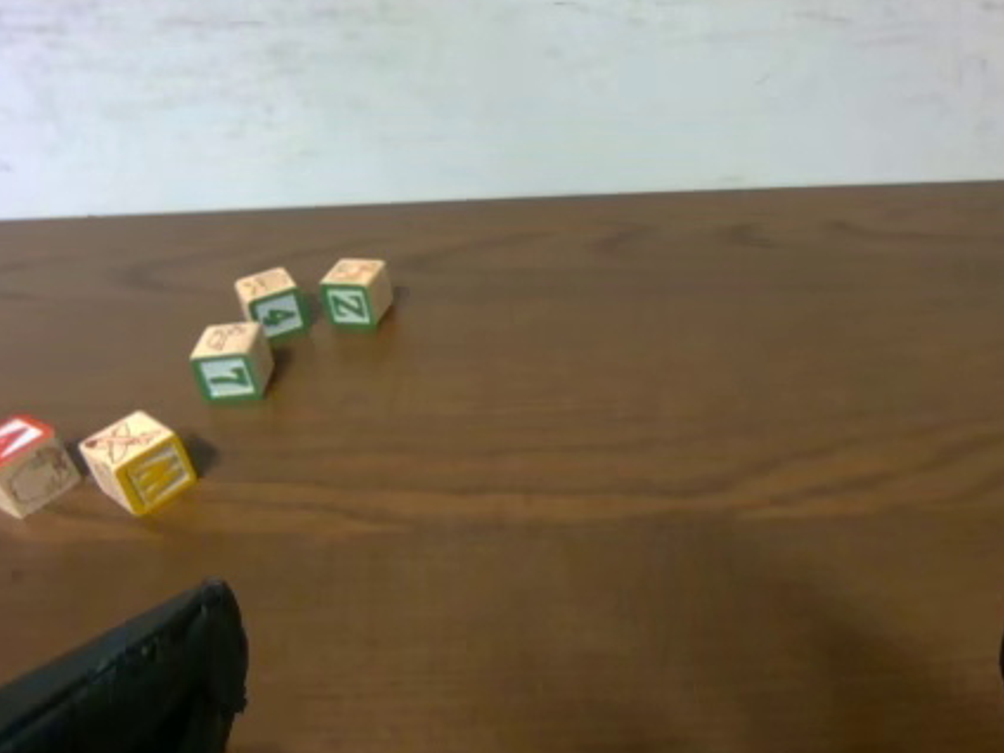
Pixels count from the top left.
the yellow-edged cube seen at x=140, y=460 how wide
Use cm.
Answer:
roughly 3.8 cm
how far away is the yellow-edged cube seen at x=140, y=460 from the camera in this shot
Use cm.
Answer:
roughly 33.2 cm
